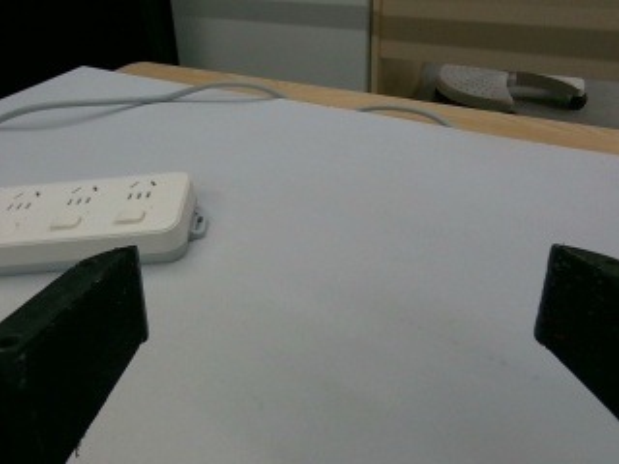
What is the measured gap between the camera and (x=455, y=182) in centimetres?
32.0

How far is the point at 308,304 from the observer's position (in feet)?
0.771

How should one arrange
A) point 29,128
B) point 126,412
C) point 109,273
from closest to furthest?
1. point 109,273
2. point 126,412
3. point 29,128

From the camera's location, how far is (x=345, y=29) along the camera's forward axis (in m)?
1.374

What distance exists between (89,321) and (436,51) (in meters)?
1.441

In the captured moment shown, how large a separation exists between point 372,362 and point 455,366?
0.039 meters

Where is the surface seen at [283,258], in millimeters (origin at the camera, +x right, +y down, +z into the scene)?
(-17, 16, 266)

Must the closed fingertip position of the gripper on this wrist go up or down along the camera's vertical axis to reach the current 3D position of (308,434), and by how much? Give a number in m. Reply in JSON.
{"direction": "down", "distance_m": 0.080}

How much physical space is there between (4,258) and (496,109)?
5.523ft

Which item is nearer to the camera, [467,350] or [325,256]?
[467,350]

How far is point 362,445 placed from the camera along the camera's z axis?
17.4 centimetres

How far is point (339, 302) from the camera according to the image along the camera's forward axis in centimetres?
23.5

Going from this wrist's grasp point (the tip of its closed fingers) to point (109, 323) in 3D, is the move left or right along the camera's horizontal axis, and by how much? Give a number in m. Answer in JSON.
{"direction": "left", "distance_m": 0.045}

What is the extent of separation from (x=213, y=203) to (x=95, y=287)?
24.5 cm

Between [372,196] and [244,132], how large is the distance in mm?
161

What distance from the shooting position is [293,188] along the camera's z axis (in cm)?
32.7

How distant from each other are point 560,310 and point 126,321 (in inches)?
3.57

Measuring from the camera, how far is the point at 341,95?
0.509 meters

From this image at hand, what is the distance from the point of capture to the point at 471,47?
1.266 metres

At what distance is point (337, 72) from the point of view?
1.468m

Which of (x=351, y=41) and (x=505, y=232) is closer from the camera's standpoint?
(x=505, y=232)

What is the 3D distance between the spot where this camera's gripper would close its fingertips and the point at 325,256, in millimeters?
153

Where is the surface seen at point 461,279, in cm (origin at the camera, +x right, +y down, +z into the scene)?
(8.7, 2.7, 24.3)

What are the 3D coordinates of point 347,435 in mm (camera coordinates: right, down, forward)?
(16, 86, 177)

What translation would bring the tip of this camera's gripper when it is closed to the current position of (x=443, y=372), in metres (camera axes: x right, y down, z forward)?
(0.056, 0.059, 0.086)

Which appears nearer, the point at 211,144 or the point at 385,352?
the point at 385,352

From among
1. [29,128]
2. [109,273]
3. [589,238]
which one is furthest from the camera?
[29,128]
